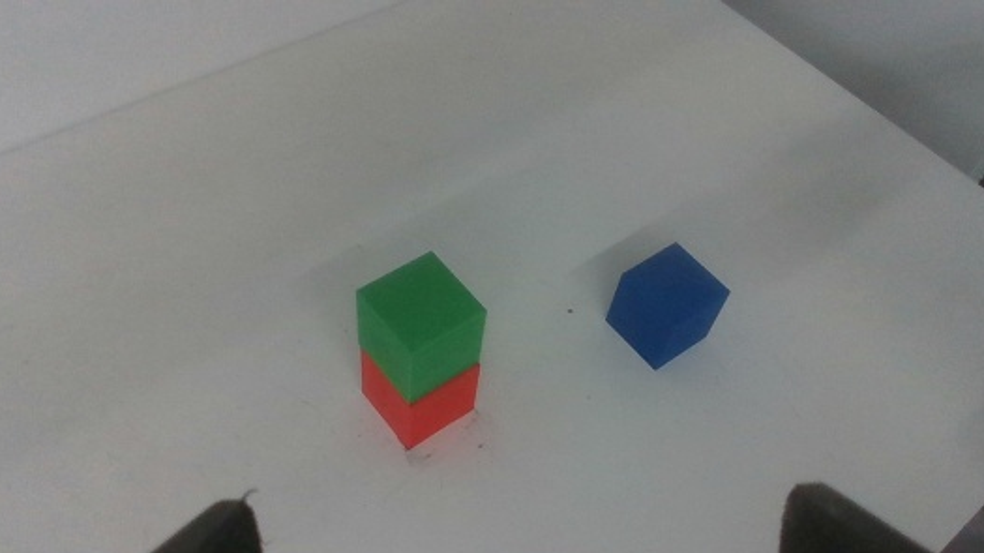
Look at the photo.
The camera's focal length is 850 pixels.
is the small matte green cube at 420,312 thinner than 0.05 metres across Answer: No
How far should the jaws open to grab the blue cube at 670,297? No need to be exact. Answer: roughly 0.07 metres
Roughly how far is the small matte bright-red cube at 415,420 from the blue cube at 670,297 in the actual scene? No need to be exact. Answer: I'd say 0.18 metres.
